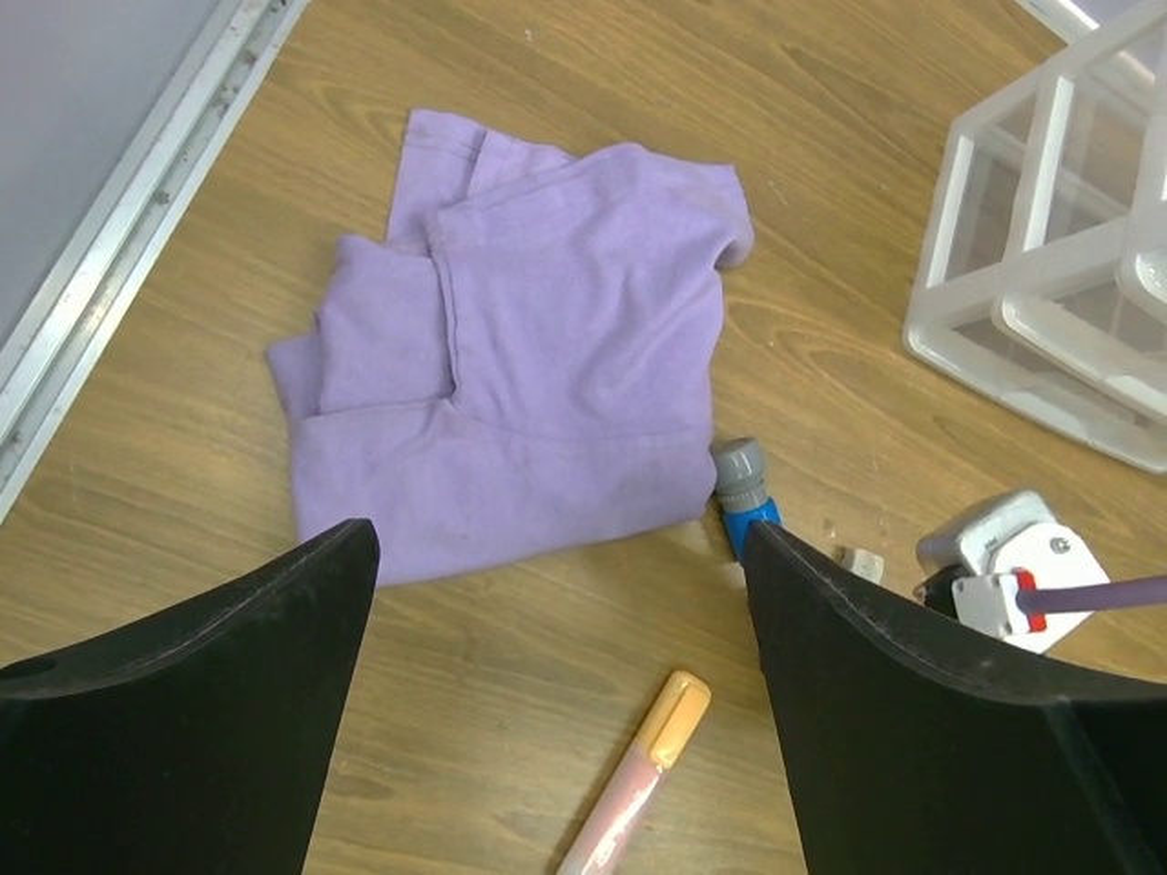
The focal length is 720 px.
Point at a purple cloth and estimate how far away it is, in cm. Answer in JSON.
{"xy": [496, 396], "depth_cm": 31.6}
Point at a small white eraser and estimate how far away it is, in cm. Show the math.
Position in the image: (861, 556)
Edges: (840, 553), (884, 572)
Size in the image = √((884 - 840)² + (572 - 553)²) = 48 px
Actual size ≈ 2.6 cm
Depth = focal length · actual size / size in the image = 720 · 2.6 / 48 = 39.0 cm
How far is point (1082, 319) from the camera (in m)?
0.35
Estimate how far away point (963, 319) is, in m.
0.40
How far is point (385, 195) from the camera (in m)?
0.34
